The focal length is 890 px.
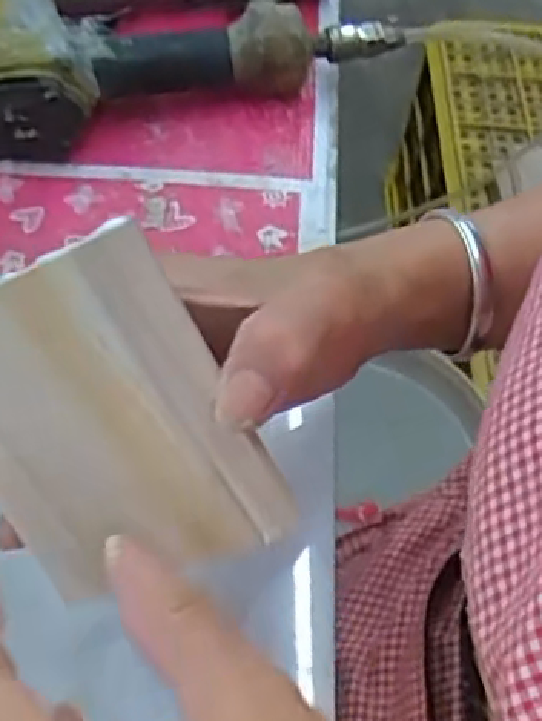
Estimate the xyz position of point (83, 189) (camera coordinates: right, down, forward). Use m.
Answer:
(-0.105, -0.096, 0.494)

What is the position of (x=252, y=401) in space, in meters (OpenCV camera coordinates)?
(-0.005, 0.011, 0.262)

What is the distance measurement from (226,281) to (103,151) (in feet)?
0.795

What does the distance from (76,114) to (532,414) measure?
33.4 cm

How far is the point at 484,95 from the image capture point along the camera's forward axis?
1.101 metres

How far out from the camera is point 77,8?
54.5cm

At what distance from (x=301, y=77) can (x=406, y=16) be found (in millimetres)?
1210

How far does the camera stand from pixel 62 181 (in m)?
0.502

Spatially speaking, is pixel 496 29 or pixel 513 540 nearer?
pixel 513 540

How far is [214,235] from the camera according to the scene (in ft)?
1.581

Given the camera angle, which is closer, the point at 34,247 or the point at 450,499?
the point at 450,499

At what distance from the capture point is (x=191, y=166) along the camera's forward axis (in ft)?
1.656

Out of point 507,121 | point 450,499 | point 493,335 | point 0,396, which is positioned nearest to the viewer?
point 0,396

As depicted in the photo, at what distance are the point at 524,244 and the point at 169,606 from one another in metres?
0.202

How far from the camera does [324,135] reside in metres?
0.520

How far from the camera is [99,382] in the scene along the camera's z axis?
273 millimetres

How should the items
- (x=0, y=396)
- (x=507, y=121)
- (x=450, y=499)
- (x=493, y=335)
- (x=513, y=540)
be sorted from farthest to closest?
(x=507, y=121) → (x=450, y=499) → (x=493, y=335) → (x=0, y=396) → (x=513, y=540)

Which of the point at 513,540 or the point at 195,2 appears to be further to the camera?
the point at 195,2

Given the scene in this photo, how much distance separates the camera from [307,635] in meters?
0.375

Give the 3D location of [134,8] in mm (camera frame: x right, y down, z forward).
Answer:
(-86, -222, 545)

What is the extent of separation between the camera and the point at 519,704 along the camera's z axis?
0.650ft

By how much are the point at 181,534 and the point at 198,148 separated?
280 mm

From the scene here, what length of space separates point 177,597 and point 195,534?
0.130 ft
